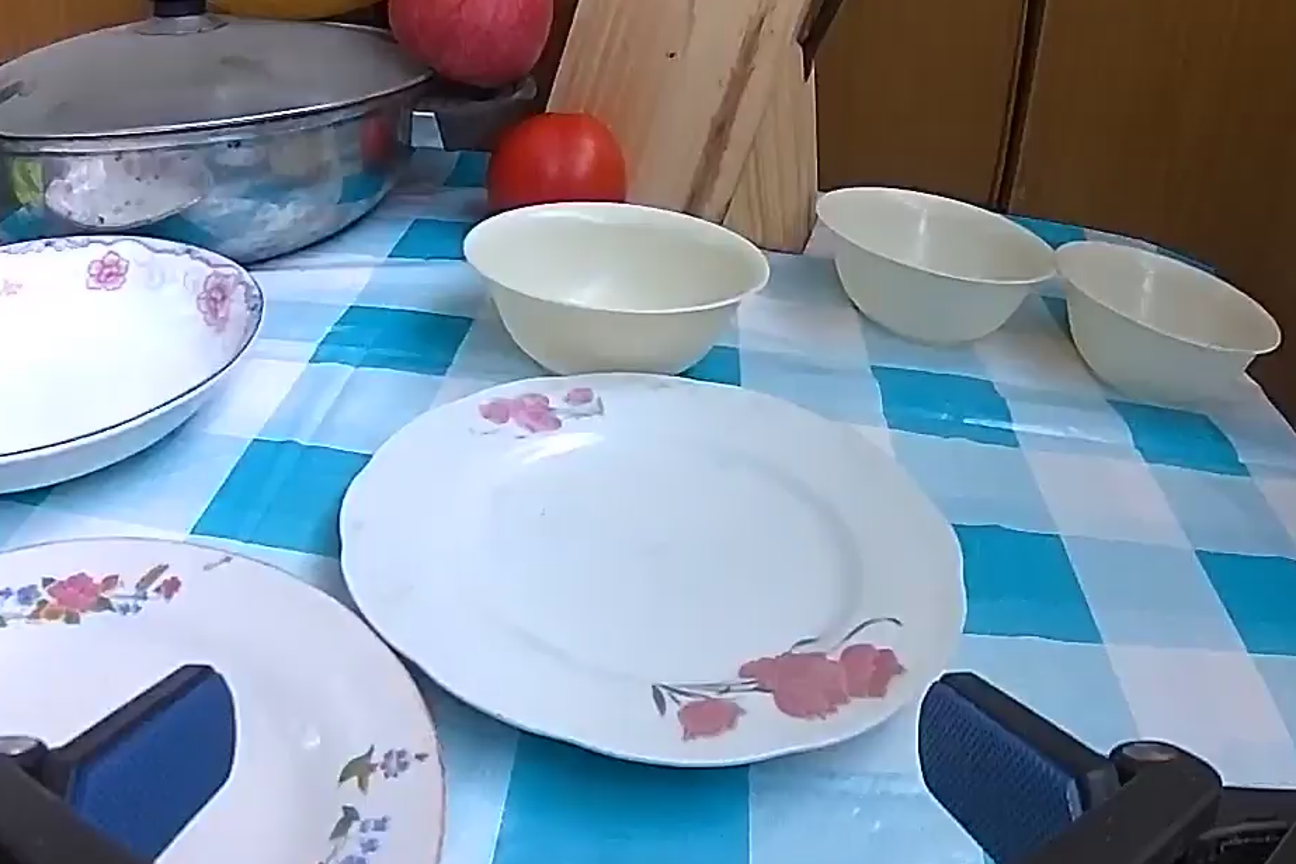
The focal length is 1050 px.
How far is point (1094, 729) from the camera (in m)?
0.253
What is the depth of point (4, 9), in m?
0.629
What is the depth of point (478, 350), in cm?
41.6
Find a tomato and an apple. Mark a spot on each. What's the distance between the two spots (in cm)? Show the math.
Tomato: at (555, 155), depth ≈ 49.4 cm
Apple: at (469, 2), depth ≈ 45.6 cm
Gap in the image plane ≈ 7.7 cm
Depth gap = 49.4 − 45.6 = 3.8 cm
Distance = √(gap in the image plane² + depth gap²) = √(7.7² + 3.8²) = 8.6 cm
